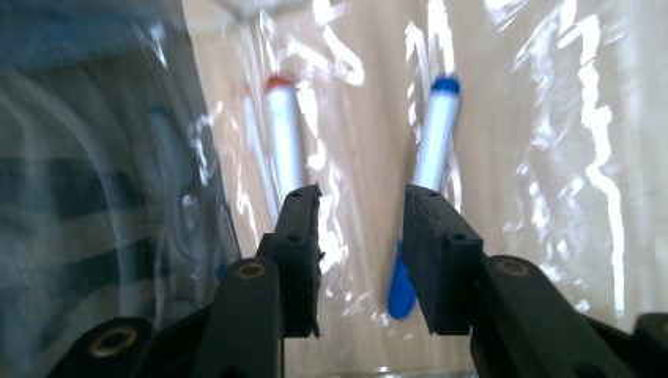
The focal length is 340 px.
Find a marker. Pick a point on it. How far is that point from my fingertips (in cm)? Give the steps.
Where the fingertips would meet: at (360, 208), depth ≈ 11.2 cm
Marker: at (279, 96), depth ≈ 19.1 cm
Ahead = object depth - fingertip depth = 19.1 - 11.2 = 7.9 cm
Right of the fingertips ≈ -3.9 cm
Down from the fingertips ≈ -5.8 cm
Distance = √(ahead² + right² + down²) = √(7.9² + (-3.9)² + (-5.8)²) = 10.5 cm
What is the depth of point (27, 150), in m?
0.204
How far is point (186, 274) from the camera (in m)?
0.247
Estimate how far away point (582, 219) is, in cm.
18.3
